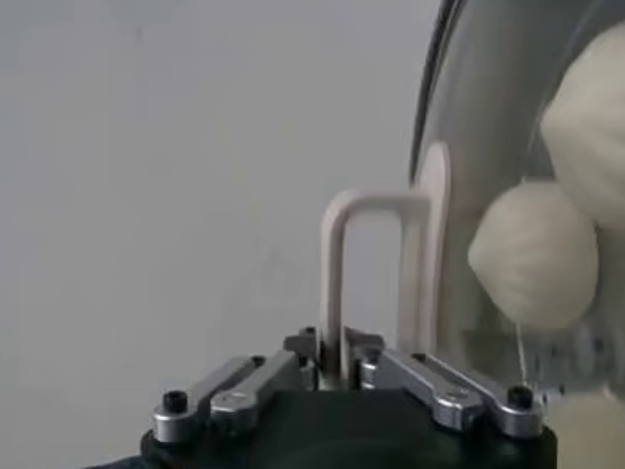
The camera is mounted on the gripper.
What's the distance from my viewpoint to pixel (x=62, y=240)? 21.3 in
does the camera sit more than 13 in from pixel (x=589, y=178) no
pixel (x=217, y=336) vs pixel (x=394, y=423), which is further away pixel (x=217, y=336)
Find the depth of pixel (x=581, y=100). 7.3 in
What depth would a depth sensor at the camera report for pixel (x=246, y=330)? 22.2 in
Give me the depth of pixel (x=342, y=417). 6.3 in
Now find how far pixel (x=342, y=417) is from pixel (x=581, y=100). 5.4 in
